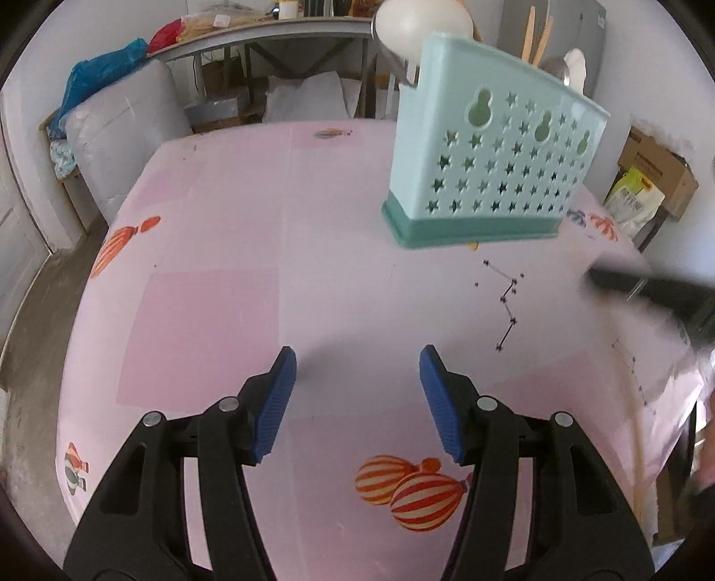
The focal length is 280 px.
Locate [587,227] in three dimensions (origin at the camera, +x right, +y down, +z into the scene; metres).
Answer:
(0.295, -0.073, 0.258)

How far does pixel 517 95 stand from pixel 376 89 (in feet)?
5.477

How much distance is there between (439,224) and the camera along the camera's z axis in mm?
184

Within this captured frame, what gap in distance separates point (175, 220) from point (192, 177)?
0.084 metres

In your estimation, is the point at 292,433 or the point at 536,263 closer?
the point at 292,433

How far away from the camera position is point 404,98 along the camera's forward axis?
0.144 m

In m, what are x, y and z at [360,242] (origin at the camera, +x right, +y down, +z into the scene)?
(0.001, -0.030, 0.191)

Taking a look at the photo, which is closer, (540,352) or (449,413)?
(449,413)

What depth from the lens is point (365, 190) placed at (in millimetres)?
238

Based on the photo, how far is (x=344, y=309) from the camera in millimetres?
153

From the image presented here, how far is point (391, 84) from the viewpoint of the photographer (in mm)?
1181

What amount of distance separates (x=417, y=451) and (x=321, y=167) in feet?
0.847

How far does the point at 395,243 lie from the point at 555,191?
0.498 feet

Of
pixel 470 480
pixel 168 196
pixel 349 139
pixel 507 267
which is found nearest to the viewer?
pixel 470 480

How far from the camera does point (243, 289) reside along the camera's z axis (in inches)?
6.08

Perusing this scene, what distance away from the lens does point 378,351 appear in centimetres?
13.7

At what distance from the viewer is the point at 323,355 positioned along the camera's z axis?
0.133 meters

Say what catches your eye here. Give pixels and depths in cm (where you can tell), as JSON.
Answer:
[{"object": "white spoon", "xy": [415, 27]}, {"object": "pink worktop", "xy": [223, 267], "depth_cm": 16.4}]
